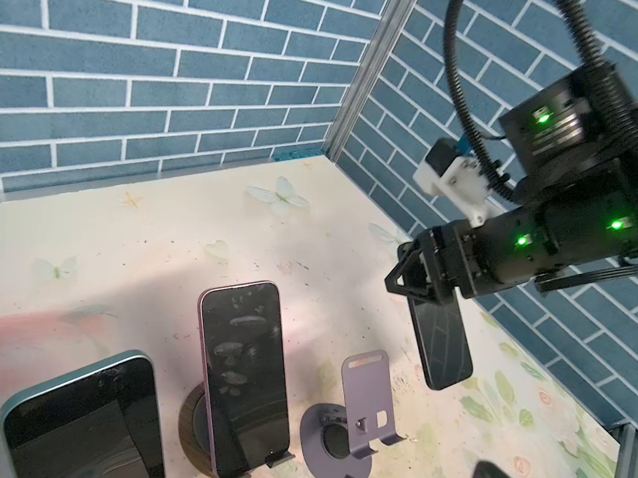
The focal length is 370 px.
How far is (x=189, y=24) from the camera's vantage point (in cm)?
45.3

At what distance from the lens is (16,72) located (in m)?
0.36

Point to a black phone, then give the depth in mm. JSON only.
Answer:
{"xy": [441, 345], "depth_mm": 393}

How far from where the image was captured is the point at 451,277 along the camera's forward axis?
335 millimetres

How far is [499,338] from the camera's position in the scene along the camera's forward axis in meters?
0.66

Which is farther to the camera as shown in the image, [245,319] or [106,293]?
[106,293]

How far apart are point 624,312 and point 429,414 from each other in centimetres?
36.7

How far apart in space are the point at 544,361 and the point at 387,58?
23.71 inches

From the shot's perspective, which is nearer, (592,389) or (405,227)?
(592,389)

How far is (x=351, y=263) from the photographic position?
1.995 ft

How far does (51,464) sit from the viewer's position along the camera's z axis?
0.16m

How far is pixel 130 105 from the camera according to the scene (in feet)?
1.53

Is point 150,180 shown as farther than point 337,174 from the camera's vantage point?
No

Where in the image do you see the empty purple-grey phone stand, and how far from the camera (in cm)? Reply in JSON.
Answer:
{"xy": [365, 409], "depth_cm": 33.9}

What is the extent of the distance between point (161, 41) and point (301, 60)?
9.78 inches

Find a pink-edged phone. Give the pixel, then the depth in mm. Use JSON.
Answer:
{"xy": [246, 381], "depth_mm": 289}

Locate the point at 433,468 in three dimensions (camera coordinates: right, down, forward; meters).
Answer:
(0.129, 0.247, 0.420)

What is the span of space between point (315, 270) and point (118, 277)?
0.889 feet

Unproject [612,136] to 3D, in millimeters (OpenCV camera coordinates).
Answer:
(181, -59, 251)

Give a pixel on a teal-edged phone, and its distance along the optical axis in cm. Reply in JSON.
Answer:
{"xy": [85, 447], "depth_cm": 17.6}

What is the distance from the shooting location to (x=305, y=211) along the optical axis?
0.65m
